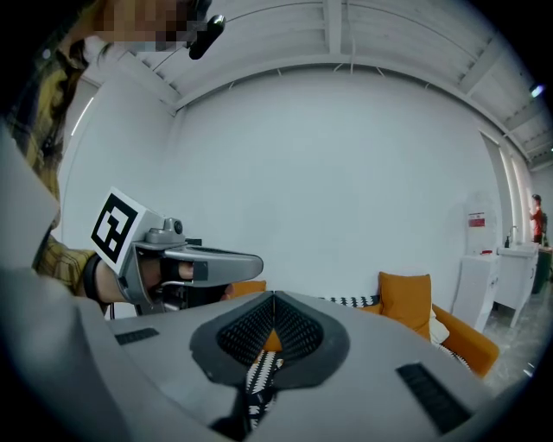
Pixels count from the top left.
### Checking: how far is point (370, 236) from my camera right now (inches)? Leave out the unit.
27.0

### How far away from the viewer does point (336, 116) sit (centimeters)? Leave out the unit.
75.7

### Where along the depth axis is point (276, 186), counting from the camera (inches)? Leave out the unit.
33.0

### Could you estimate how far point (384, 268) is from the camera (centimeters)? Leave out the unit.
64.9

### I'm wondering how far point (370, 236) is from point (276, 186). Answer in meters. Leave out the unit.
0.671

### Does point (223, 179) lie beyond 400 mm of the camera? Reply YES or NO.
YES

